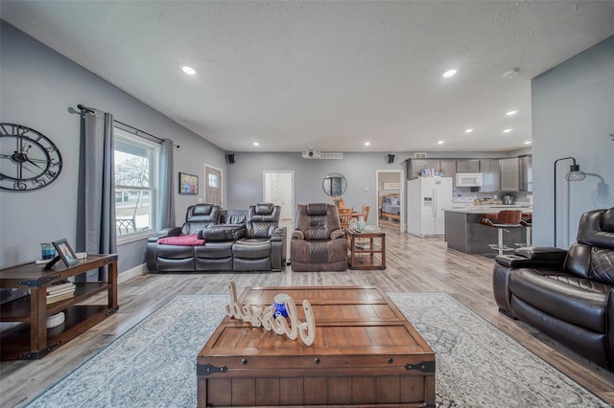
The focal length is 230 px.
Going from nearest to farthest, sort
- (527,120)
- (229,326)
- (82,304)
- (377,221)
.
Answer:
(229,326), (82,304), (527,120), (377,221)

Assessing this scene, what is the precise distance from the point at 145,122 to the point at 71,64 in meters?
1.18

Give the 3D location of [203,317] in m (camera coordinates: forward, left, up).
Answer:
(2.20, 0.99, -1.09)

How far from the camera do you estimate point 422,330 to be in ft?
6.38

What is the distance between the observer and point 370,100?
3488 millimetres

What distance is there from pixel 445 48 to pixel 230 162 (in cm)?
623

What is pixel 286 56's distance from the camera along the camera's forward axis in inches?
94.1

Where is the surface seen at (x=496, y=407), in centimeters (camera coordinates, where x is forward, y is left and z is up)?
(123, -102, -110)

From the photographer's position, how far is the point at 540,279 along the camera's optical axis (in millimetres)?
1834

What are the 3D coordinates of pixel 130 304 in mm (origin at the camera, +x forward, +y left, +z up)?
(2510, 1932, -1100)

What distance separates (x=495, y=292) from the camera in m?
2.25

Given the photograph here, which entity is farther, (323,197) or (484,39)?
(323,197)

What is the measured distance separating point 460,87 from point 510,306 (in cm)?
274

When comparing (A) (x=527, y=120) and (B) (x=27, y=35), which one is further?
(A) (x=527, y=120)

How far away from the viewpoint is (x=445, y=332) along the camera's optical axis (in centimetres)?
192

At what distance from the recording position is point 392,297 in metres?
2.63

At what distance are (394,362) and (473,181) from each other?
7524 millimetres

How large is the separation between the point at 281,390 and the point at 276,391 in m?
0.02

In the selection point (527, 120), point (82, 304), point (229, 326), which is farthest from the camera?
point (527, 120)

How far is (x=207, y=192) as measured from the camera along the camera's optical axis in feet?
19.5

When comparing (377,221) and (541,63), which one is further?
(377,221)

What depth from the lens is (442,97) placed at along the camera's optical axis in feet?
11.2

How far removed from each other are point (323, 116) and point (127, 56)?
2.82 m
